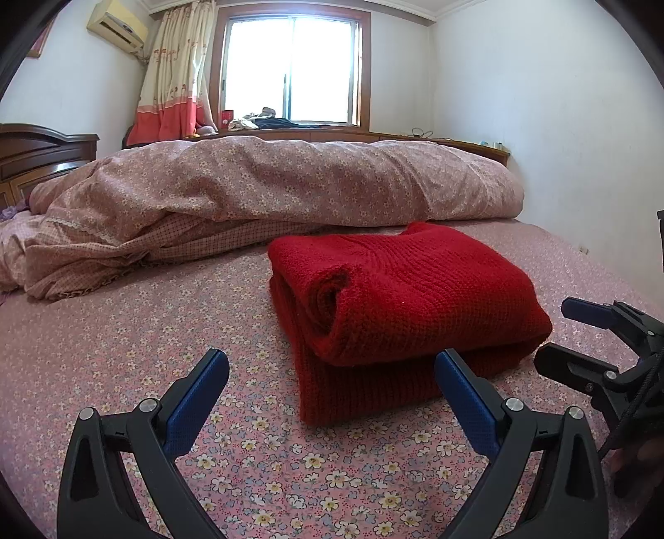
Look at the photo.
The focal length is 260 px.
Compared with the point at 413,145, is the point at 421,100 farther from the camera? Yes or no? Yes.
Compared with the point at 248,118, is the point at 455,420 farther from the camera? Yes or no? No.
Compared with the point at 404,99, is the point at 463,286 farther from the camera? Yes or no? No.
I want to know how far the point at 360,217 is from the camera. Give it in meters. The depth is 0.441 m.
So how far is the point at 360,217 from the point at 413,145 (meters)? They're about 0.330 m apart.
